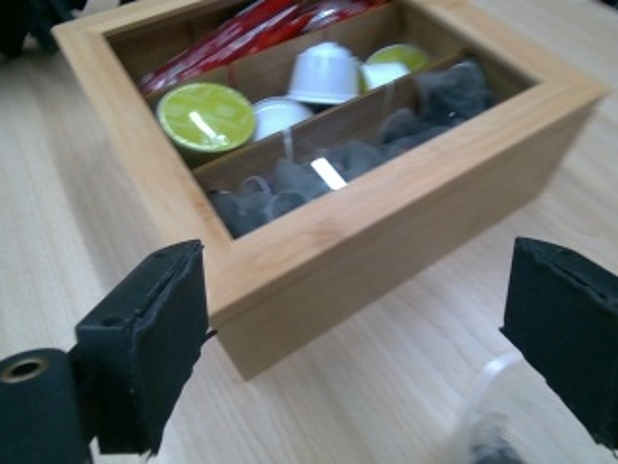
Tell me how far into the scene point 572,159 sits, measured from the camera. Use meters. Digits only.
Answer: 0.301
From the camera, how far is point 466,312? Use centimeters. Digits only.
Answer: 23.9
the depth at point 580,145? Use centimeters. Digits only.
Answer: 30.8
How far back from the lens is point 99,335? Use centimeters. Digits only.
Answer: 6.2
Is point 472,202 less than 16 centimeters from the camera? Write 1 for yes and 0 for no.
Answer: 0
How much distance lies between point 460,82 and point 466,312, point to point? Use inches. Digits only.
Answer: 5.2
